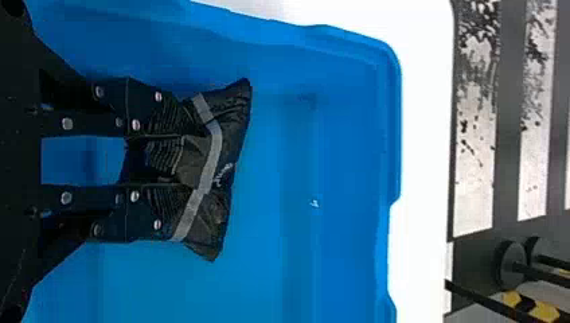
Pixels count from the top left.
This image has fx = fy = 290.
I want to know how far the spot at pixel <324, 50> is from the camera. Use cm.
19.6 centimeters
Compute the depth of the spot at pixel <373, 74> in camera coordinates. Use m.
0.224 meters
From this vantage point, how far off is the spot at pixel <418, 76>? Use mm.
341 millimeters
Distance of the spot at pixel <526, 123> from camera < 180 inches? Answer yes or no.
yes
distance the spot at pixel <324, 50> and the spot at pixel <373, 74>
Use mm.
51 millimeters
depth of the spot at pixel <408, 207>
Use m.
0.340 meters
